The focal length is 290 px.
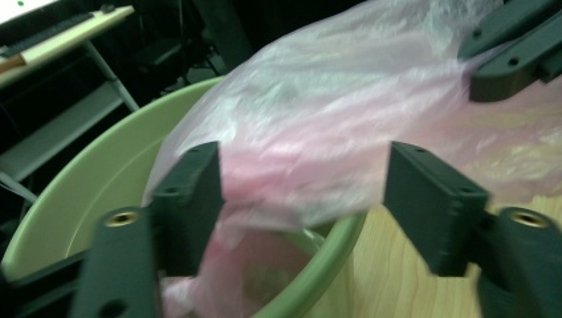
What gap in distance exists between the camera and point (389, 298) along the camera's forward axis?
274 mm

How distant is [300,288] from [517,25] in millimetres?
123

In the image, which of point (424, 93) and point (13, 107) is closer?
point (424, 93)

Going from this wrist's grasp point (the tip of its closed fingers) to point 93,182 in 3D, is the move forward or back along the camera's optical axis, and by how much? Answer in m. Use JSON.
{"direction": "forward", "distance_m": 0.105}

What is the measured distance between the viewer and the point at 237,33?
1.340 metres

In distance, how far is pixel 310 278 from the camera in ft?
0.275

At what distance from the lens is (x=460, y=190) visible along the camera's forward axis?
6.7 centimetres

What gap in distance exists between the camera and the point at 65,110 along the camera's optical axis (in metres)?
1.694

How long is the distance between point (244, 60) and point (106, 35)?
1082 millimetres

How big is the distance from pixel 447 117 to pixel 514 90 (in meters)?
0.032

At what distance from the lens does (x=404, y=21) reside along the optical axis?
0.415ft

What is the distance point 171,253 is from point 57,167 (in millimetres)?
2154

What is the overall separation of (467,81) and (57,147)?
2007mm

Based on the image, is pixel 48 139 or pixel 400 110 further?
pixel 48 139

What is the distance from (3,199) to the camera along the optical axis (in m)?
1.521

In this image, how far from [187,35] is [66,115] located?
844 millimetres

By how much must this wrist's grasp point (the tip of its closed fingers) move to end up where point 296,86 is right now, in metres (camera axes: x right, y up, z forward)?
(-0.003, 0.037, 0.002)

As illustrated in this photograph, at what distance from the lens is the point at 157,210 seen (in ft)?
0.229

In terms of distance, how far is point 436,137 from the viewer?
104 mm

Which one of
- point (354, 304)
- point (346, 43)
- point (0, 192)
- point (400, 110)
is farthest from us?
point (0, 192)

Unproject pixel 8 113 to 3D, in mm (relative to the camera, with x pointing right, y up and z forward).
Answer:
(-1420, 240, 1489)

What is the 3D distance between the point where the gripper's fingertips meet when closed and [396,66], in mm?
57

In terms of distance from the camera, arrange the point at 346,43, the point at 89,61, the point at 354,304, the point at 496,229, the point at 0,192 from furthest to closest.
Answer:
the point at 89,61
the point at 0,192
the point at 354,304
the point at 346,43
the point at 496,229

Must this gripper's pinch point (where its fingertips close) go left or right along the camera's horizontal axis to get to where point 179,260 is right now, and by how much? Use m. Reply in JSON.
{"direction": "left", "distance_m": 0.035}

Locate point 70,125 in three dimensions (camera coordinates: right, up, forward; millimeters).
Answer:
(-1223, 198, 1659)

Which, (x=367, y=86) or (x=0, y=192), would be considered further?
(x=0, y=192)

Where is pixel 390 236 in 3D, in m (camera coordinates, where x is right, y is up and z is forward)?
(0.121, -0.086, 0.318)
